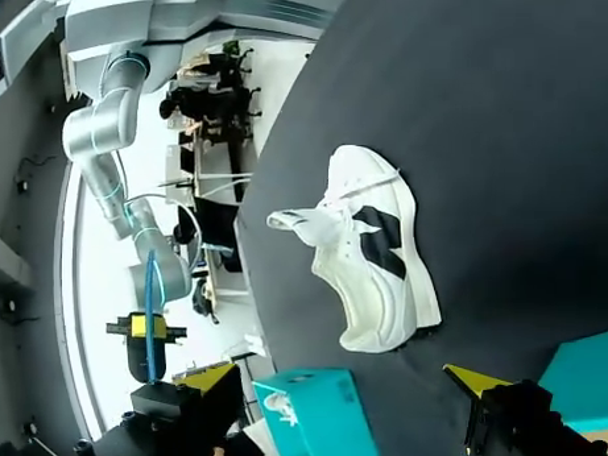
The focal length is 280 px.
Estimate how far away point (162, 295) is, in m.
0.50
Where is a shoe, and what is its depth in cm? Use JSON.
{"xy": [360, 228], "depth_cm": 32.7}
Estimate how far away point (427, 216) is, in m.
0.33
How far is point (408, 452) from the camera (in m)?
0.42
